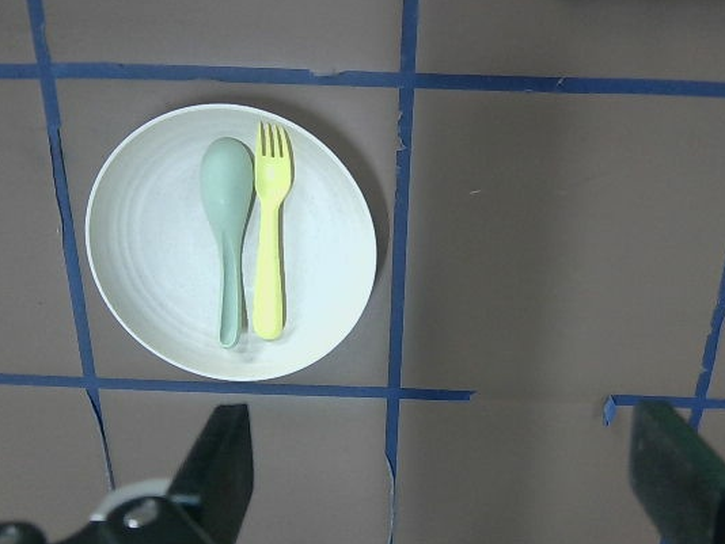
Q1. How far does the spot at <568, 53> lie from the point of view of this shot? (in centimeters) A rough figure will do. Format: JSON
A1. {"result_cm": 40}

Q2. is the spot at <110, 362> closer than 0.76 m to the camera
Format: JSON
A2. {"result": true}

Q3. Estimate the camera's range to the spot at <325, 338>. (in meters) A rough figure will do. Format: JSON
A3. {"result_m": 0.46}

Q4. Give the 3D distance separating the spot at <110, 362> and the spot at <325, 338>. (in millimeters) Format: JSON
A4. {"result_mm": 174}

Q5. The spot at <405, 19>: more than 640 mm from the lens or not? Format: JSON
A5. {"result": false}

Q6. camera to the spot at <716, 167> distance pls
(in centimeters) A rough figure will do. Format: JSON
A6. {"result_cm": 42}

